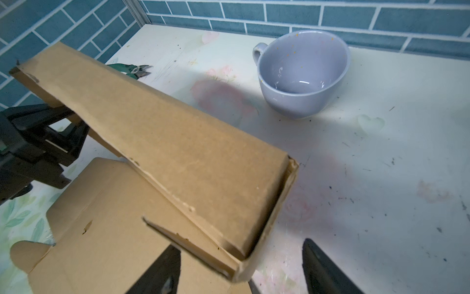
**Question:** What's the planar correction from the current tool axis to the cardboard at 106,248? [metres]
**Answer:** left: 0.200, down: 0.145

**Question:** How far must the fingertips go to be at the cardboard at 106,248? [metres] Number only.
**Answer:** 0.266

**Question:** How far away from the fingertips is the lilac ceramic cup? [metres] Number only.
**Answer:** 0.283

